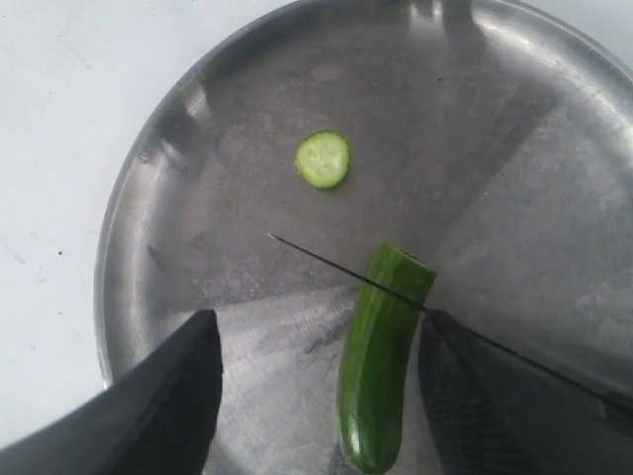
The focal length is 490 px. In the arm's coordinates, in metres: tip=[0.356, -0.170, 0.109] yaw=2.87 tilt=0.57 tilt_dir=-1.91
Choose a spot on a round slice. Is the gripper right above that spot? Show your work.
Round slice: pixel (321, 160)
Where the gripper would land: (309, 334)
Gap right in the image ≈ 0.005 m
Gap up in the image ≈ 0.073 m
Image right, in the arm's axes = (cos(yaw), sin(yaw)) = (cos(2.87), sin(2.87)) = (-0.963, 0.268)
Image up, in the arm's axes = (-sin(yaw), cos(yaw)) = (-0.268, -0.963)
Move = gap right · image right + gap up · image up = 0.005 · (-0.963, 0.268) + 0.073 · (-0.268, -0.963) = (-0.024, -0.069) m
Goal = tip + move = (0.356, -0.170) + (-0.024, -0.069) = (0.332, -0.239) m
Length of the move = √((-0.024)² + (-0.069)²) = 0.073 m
Lined up (within 0.02 m)? 0.073 ≥ 0.02, so no
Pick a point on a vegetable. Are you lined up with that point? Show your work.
Vegetable: pixel (372, 371)
Where the gripper would land: (309, 334)
Gap right in the image ≈ 0.021 m
Gap up in the image ≈ -0.012 m
Image right, in the arm's axes = (cos(yaw), sin(yaw)) = (cos(2.87), sin(2.87)) = (-0.963, 0.268)
Image up, in the arm's axes = (-sin(yaw), cos(yaw)) = (-0.268, -0.963)
Move = gap right · image right + gap up · image up = 0.021 · (-0.963, 0.268) + (-0.012) · (-0.268, -0.963) = (-0.017, 0.017) m
Goal = tip + move = (0.356, -0.170) + (-0.017, 0.017) = (0.339, -0.153) m
Length of the move = √((-0.017)² + 0.017²) = 0.024 m
Lined up (within 0.02 m)? 0.024 ≥ 0.02, so no
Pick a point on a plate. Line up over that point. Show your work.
Plate: pixel (485, 118)
Where the gripper would land: (309, 334)
Gap right in the image ≈ 0.077 m
Gap up in the image ≈ 0.095 m
Image right, in the arm's axes = (cos(yaw), sin(yaw)) = (cos(2.87), sin(2.87)) = (-0.963, 0.268)
Image up, in the arm's axes = (-sin(yaw), cos(yaw)) = (-0.268, -0.963)
Move = gap right · image right + gap up · image up = 0.077 · (-0.963, 0.268) + 0.095 · (-0.268, -0.963) = (-0.100, -0.071) m
Goal = tip + move = (0.356, -0.170) + (-0.100, -0.071) = (0.256, -0.241) m
Length of the move = √((-0.100)² + (-0.071)²) = 0.123 m
Lined up already (within 0.02 m)? 0.123 ≥ 0.02, so no
